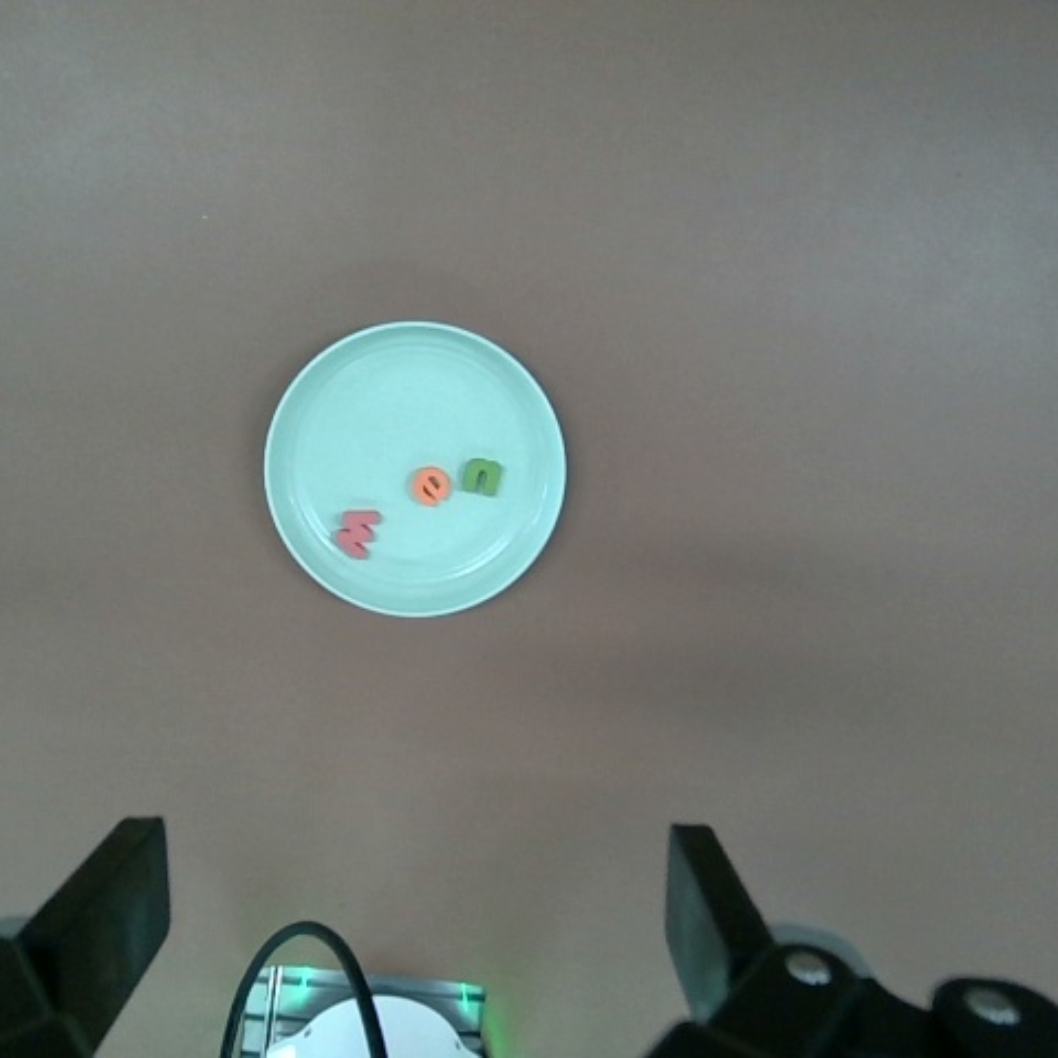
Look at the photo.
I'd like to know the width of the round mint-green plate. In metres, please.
roughly 0.198 meters
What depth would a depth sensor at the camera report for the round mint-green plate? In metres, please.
roughly 0.569 meters
